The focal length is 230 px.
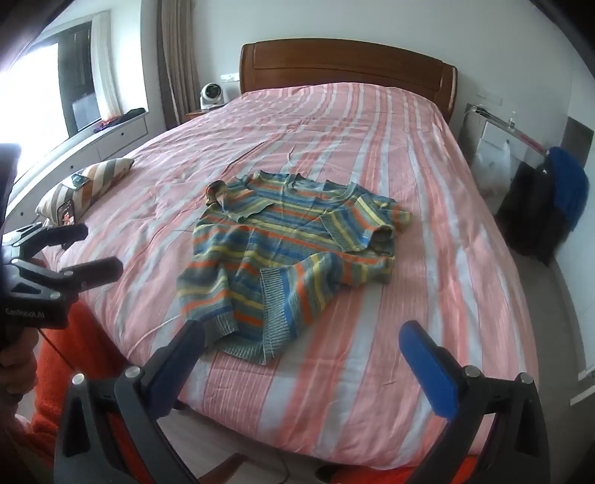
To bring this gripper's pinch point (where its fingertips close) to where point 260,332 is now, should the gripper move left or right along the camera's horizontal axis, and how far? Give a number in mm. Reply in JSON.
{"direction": "left", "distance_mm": 51}

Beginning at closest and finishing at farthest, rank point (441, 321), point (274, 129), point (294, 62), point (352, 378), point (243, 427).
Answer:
point (243, 427) → point (352, 378) → point (441, 321) → point (274, 129) → point (294, 62)

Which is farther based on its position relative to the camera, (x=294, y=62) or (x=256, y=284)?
(x=294, y=62)

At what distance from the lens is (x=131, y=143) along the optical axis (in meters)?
1.532

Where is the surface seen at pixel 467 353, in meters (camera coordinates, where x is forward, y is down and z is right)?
(0.242, 0.149, 0.248)

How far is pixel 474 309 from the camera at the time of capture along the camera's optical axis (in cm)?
29.6

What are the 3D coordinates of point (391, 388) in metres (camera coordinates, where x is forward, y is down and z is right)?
(0.229, 0.170, 0.115)

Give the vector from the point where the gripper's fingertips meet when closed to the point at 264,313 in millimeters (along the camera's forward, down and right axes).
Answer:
(166, 46, -48)

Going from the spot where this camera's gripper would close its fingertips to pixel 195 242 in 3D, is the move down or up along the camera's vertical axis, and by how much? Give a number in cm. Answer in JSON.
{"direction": "up", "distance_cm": 5.3}

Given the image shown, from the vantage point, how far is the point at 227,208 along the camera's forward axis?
461 millimetres

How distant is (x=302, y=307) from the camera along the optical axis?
29.1cm

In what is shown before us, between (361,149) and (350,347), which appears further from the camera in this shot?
(361,149)

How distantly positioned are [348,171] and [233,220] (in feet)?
1.178

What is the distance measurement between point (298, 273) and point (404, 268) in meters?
0.189

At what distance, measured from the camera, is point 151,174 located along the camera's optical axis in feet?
2.020

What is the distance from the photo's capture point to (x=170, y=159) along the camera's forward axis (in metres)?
0.693

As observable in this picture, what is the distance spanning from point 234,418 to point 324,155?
27.89 inches

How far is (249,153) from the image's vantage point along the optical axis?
68.6 centimetres

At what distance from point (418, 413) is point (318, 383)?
0.136m

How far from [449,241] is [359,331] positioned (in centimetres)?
30.3

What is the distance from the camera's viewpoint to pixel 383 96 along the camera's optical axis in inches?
46.54

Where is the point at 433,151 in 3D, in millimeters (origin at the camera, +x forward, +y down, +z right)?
(832, -460, 615)

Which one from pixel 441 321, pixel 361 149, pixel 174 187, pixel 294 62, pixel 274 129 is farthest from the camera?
pixel 294 62

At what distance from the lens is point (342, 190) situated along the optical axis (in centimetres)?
51.5

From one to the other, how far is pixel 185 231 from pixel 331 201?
12.40 inches

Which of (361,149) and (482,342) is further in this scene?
(361,149)

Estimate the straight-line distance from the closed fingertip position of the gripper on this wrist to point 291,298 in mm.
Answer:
172
